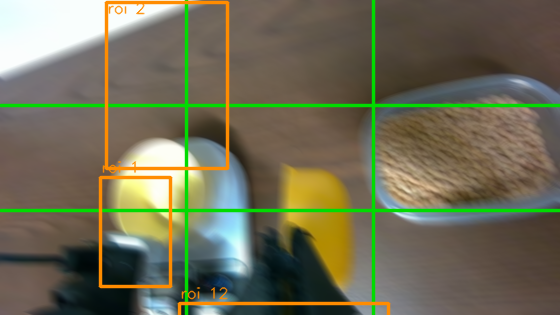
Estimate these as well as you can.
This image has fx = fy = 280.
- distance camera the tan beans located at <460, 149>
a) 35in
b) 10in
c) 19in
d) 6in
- b
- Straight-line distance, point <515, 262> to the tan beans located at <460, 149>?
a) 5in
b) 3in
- a
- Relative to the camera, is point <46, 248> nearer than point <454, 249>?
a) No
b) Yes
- a
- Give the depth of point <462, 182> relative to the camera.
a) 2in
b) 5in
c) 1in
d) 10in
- d
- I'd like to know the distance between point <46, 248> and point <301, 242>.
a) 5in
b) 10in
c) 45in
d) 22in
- d
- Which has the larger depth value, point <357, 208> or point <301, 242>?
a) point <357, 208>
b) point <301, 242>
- a
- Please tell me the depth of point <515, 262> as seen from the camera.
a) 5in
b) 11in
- b
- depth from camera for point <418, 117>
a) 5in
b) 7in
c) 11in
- c
